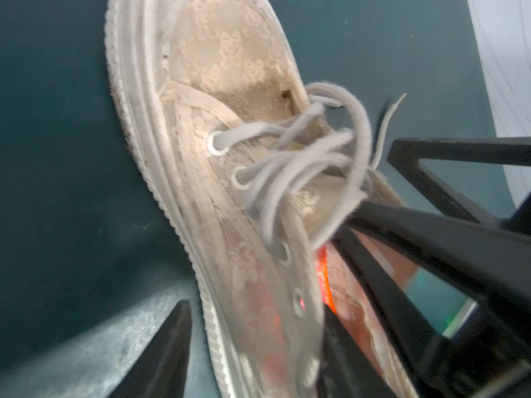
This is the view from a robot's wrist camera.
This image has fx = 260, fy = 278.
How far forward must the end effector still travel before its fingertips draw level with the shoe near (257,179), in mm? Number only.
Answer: 28
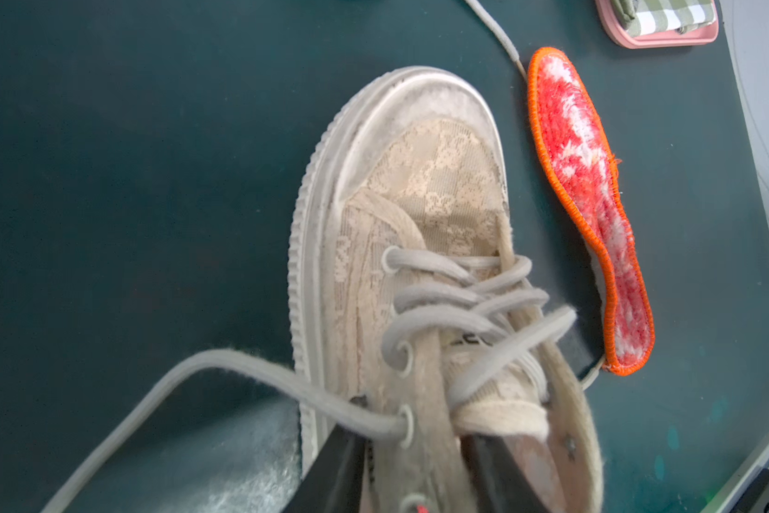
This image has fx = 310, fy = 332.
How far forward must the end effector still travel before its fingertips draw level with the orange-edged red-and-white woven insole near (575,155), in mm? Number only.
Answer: 164
